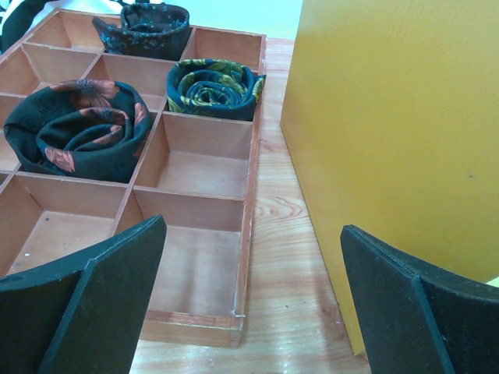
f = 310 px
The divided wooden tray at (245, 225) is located 6 cm from the end effector's fingertips.
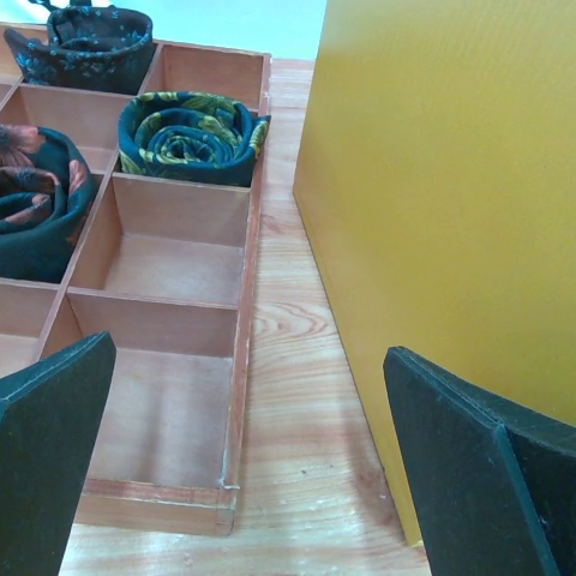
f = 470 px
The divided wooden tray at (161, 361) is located 11 cm from the end effector's fingertips.
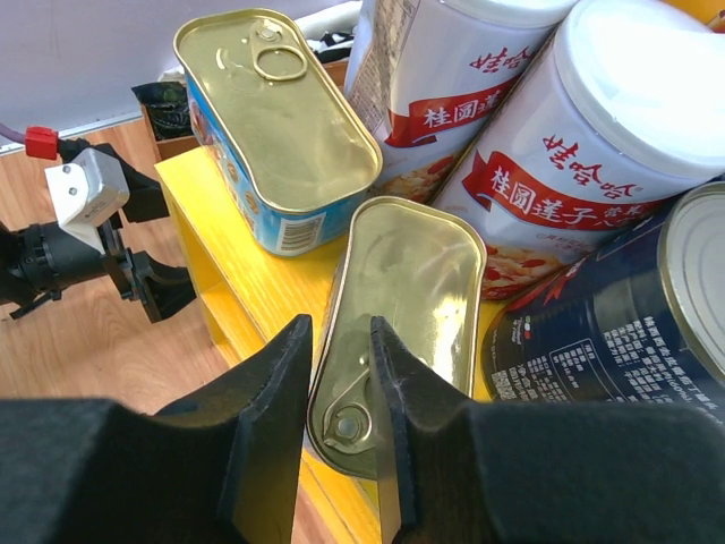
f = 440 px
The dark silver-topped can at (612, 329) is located 8 cm from the end effector's fingertips.
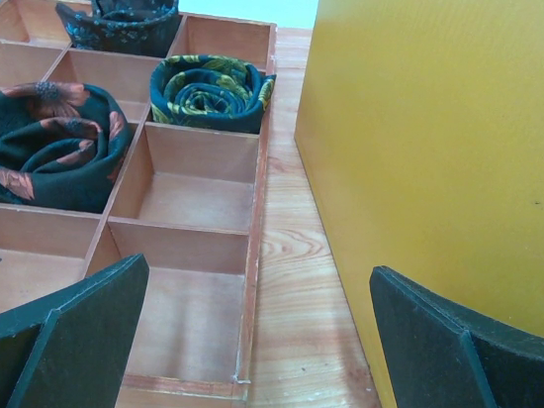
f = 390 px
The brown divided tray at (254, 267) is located 6 cm from the end effector's fingertips.
